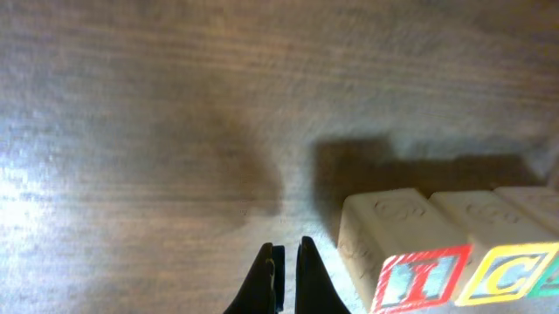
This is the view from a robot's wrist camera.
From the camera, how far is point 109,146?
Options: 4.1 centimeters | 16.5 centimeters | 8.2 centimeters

8.2 centimeters

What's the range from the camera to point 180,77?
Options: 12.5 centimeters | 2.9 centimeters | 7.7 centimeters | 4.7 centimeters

7.7 centimeters

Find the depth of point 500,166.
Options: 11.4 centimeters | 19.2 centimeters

11.4 centimeters

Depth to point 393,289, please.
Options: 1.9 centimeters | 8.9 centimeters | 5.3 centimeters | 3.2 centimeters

8.9 centimeters

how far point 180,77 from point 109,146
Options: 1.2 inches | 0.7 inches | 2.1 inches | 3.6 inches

1.2 inches

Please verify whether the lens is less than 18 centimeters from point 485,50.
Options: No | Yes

Yes

